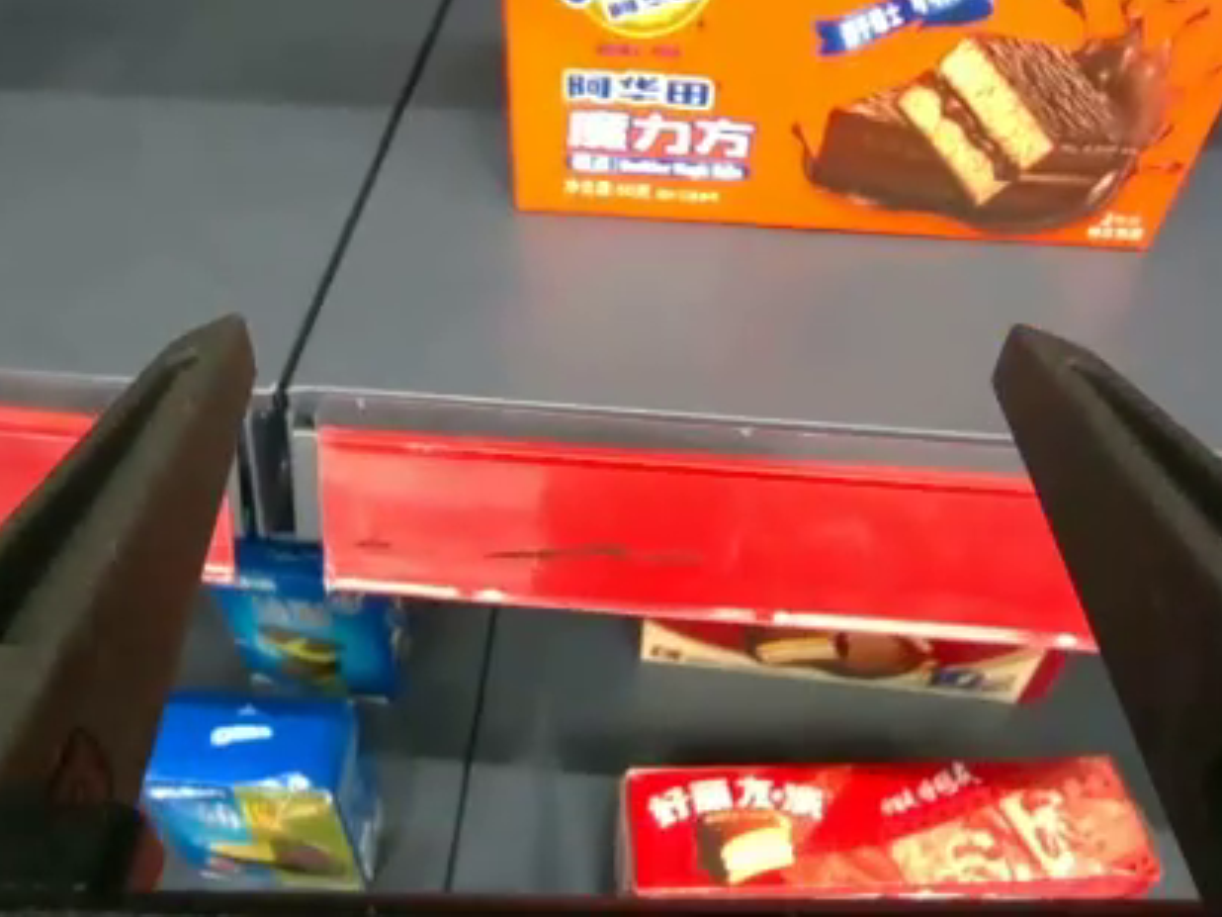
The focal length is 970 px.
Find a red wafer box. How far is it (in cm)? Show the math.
Pixel: (932, 829)
Edge pixels: (621, 827), (1146, 827)
Size in pixels = 1146 - 621 = 525 px
True size ≈ 25.4 cm
Depth = focal length × true size / size in pixels = 970 × 25.4 / 525 = 46.9 cm
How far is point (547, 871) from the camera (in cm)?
56.0
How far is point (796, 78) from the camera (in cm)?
24.6
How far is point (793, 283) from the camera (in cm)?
25.9
